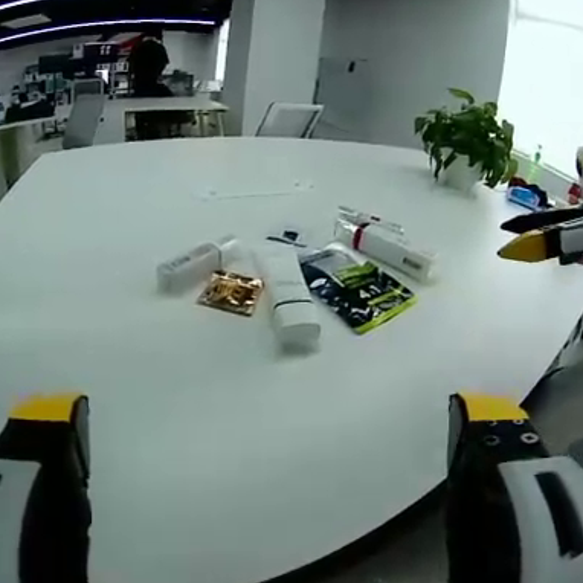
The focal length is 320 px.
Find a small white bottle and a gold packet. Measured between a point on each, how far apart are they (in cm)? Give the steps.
Small white bottle: pixel (295, 312), depth ≈ 31.0 cm
Gold packet: pixel (229, 292), depth ≈ 36.9 cm
Offset across the image ≈ 7.2 cm
Depth offset = 36.9 - 31.0 = 5.9 cm
Straight-line distance = √(offset across the image² + depth offset²) = √(7.2² + 5.9²) = 9.3 cm
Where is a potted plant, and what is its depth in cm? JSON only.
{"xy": [467, 147], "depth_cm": 82.7}
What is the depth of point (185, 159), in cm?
86.2
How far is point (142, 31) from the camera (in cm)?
478.4
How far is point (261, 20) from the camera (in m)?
2.34
